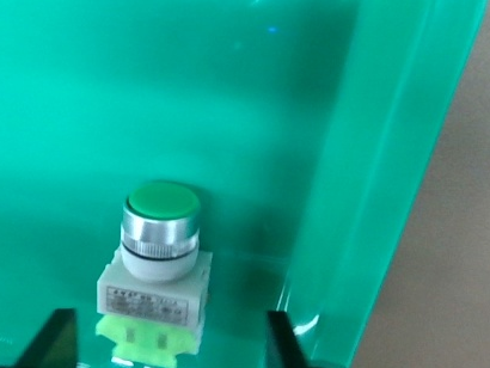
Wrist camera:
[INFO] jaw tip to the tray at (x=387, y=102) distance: 0.11 m.
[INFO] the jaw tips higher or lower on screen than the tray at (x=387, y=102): Lower.
